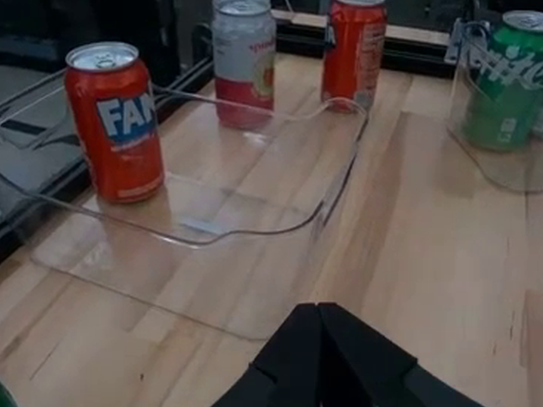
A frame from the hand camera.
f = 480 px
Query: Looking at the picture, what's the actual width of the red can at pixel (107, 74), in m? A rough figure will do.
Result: 0.06 metres.
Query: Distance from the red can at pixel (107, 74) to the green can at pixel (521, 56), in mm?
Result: 360 millimetres.
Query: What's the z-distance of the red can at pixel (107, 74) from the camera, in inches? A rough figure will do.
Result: 14 inches.
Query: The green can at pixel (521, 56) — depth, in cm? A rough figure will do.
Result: 43 centimetres.
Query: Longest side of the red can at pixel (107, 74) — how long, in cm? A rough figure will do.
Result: 13 centimetres.
